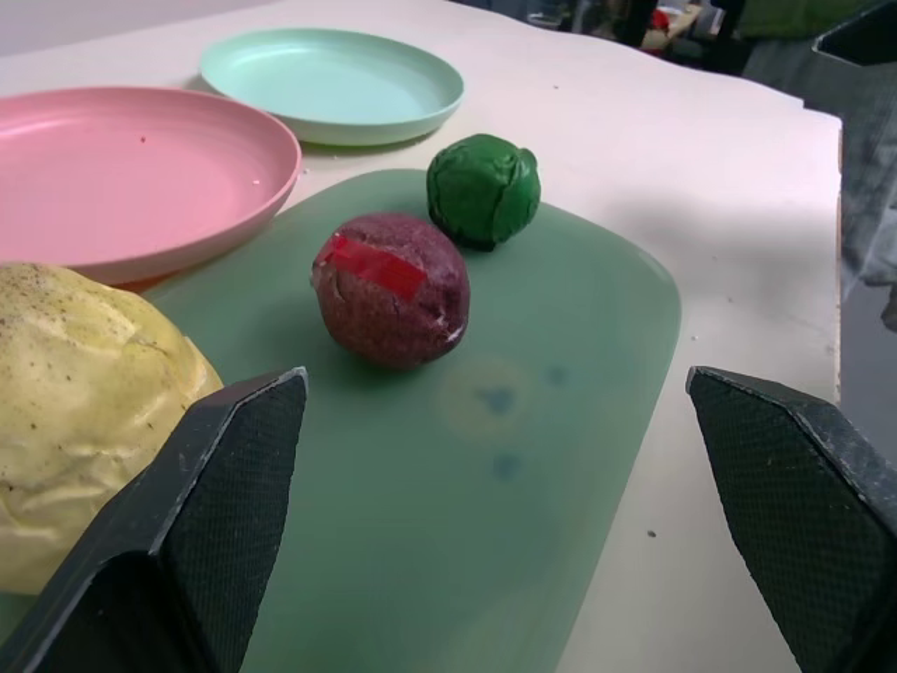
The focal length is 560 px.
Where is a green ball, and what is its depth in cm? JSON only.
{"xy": [484, 189], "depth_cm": 25.6}
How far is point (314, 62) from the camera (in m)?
0.46
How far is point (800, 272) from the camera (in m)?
0.32
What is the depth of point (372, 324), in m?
0.19
